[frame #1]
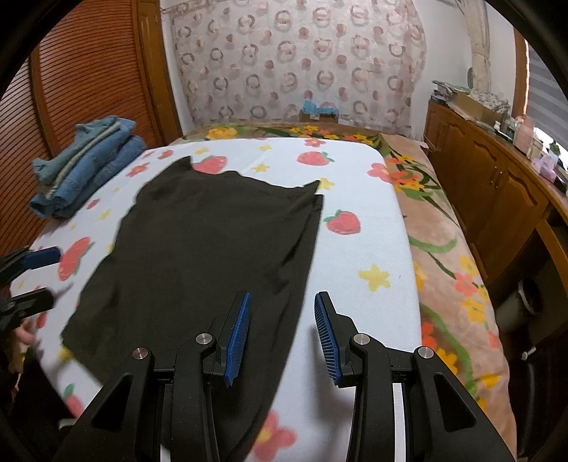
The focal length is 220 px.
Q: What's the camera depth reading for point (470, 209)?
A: 1013 mm
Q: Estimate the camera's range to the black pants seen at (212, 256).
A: 171 mm
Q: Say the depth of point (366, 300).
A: 141 mm
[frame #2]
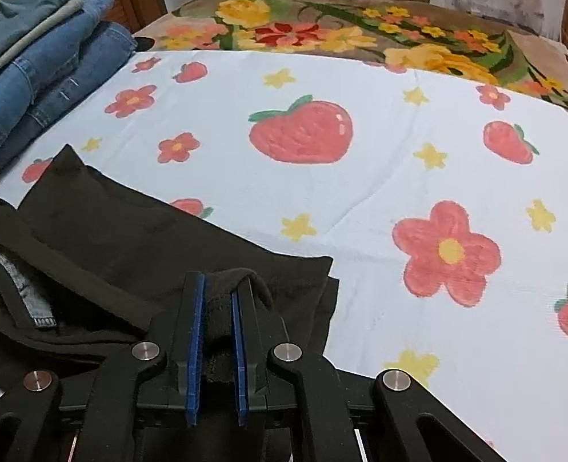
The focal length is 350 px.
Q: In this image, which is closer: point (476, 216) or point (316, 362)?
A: point (316, 362)
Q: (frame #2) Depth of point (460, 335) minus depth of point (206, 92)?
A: -137 mm
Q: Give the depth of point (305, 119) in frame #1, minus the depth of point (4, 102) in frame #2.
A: 1440 mm
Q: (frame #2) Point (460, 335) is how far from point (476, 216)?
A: 73 mm
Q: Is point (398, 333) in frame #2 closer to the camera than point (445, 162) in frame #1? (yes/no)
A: yes
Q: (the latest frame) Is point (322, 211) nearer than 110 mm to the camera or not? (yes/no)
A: no
